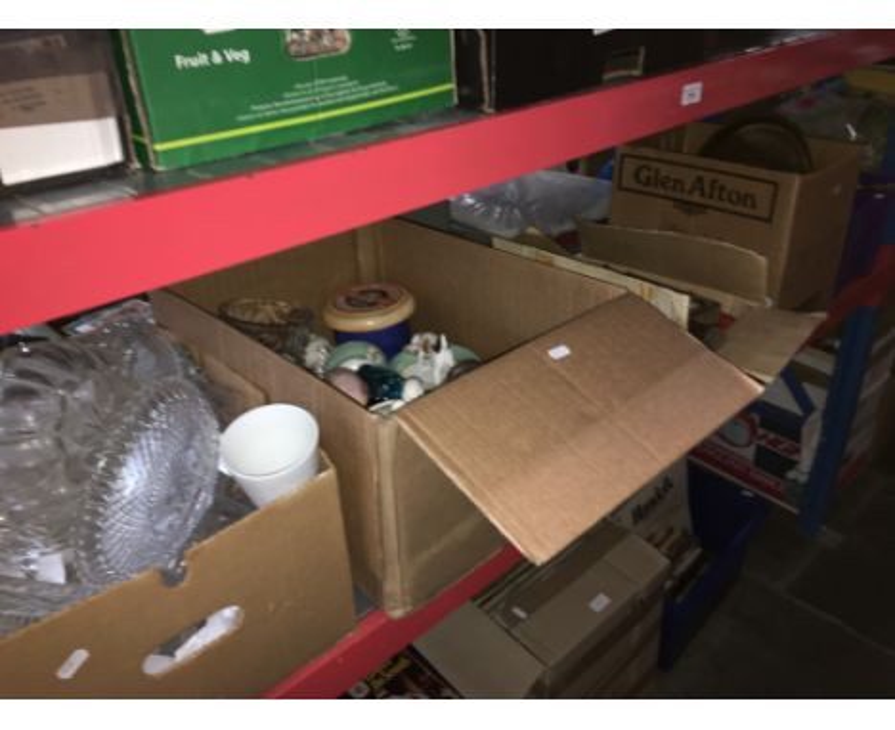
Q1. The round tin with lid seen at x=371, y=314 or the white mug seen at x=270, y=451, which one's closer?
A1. the white mug

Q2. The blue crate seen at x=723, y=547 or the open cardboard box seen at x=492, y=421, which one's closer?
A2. the open cardboard box

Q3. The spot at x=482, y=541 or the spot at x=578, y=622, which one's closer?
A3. the spot at x=482, y=541

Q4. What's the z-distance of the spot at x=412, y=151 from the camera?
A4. 0.956 metres

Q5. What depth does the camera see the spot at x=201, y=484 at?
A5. 1.075 metres

